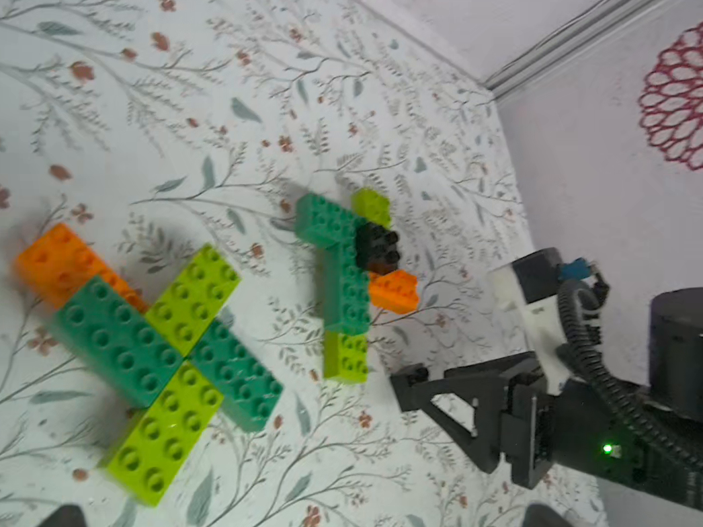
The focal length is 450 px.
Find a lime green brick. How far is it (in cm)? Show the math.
Location: (146, 462)
Opposite edges: (142, 414), (191, 450)
Size in the image = sqrt((191 - 142)**2 + (450 - 414)**2) = 61 px
Actual size ~ 3.2 cm
Distance from the camera = focal length * actual size / size in the image = 450 * 3.2 / 61 = 23.6 cm
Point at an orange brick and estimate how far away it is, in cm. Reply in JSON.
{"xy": [56, 266], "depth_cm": 24.2}
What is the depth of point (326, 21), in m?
0.517
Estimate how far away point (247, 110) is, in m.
0.393
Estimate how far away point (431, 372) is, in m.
0.455
